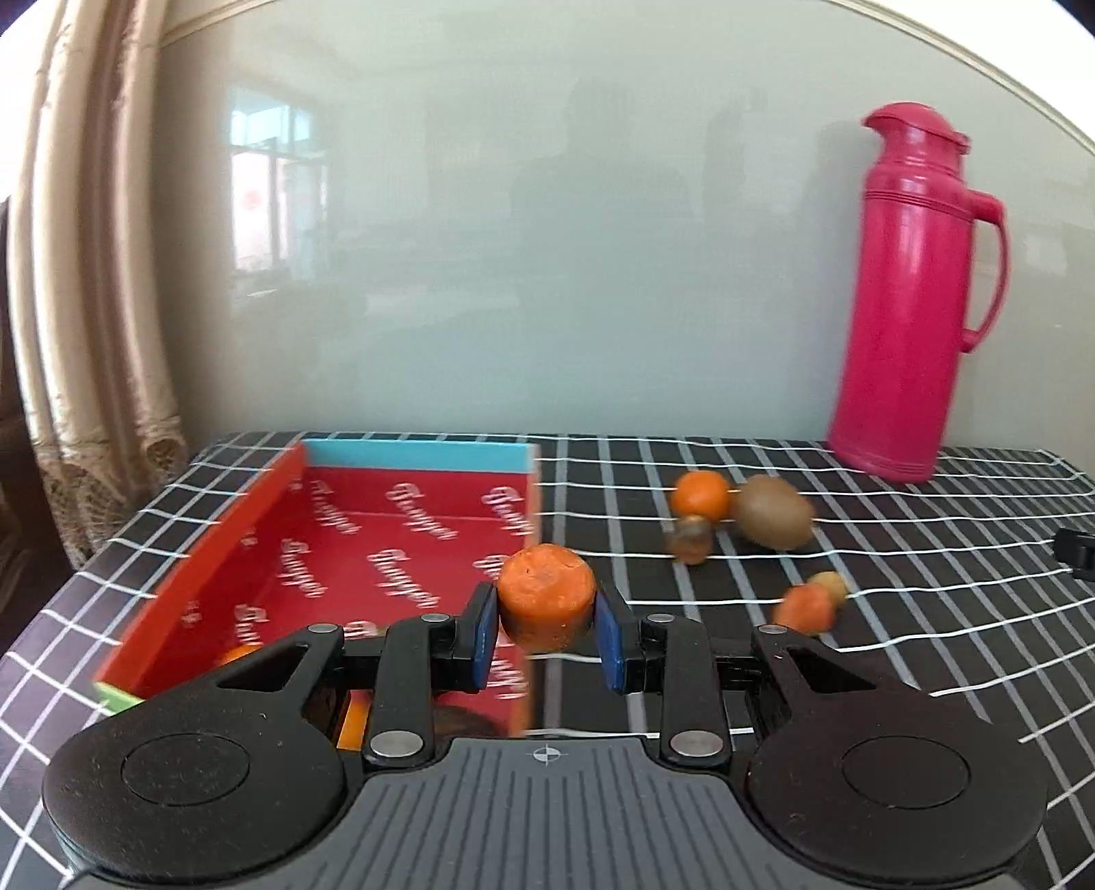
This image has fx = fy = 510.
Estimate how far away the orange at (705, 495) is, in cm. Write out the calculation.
Physical size ≈ 4.0 cm
Opposite edges: (674, 489), (731, 500)
Size in the image = sqrt((731 - 674)^2 + (500 - 489)^2) = 58 px
Distance from the camera = focal length * physical size / size in the image = 510 * 4.0 / 58 = 35.2 cm
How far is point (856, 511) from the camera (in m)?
0.376
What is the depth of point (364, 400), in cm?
54.2
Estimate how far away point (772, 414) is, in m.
0.531
